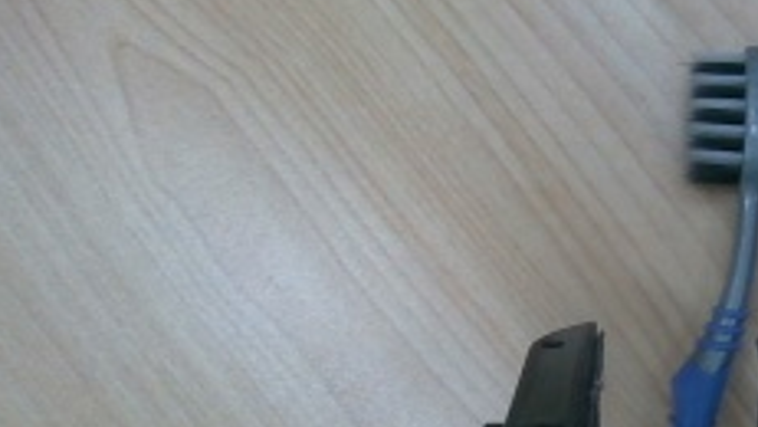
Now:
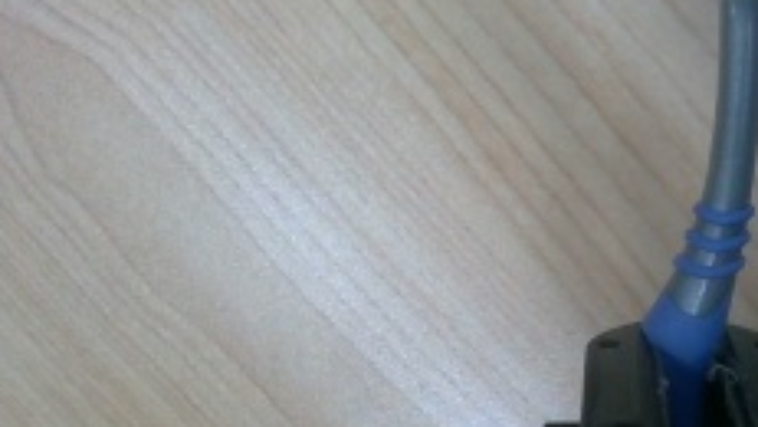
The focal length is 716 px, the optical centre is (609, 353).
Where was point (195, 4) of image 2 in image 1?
[303, 50]
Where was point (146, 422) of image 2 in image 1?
[211, 402]
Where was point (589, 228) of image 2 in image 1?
[623, 254]
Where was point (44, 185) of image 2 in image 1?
[149, 189]
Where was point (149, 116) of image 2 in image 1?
[251, 137]
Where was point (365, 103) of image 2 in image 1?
[440, 139]
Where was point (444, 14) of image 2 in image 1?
[513, 73]
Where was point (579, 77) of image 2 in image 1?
[622, 130]
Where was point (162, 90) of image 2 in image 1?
[265, 116]
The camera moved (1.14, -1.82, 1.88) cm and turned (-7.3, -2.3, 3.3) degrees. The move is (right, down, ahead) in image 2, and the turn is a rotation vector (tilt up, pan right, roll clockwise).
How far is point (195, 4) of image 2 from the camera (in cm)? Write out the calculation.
In image 1: (303, 50)
Lens distortion: small
Without the rotation = (303, 50) rotated by (7.3, 2.3, -3.3) degrees = (298, -39)
Shift in x = 298 − 195 = 103 px
Pixels from centre = 298 − 609 = -311 px
Depth = (focal length × move right − pixels from centre × move ahead) ÷ shift = (716 × 1.14 − (-311) × 1.88) ÷ 103 = (816.24 − (-584.68)) ÷ 103 = 1400.92 ÷ 103 = 13.6 cm
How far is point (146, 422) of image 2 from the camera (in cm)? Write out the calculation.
In image 1: (211, 402)
Lens distortion: small
Without the rotation = (211, 402) rotated by (7.3, 2.3, -3.3) degrees = (250, 332)
Shift in x = 250 − 146 = 104 px
Pixels from centre = 250 − 609 = -359 px
Depth = (focal length × move right − pixels from centre × move ahead) ÷ shift = (716 × 1.14 − (-359) × 1.88) ÷ 104 = (816.24 − (-674.92)) ÷ 104 = 1491.16 ÷ 104 = 14.3 cm
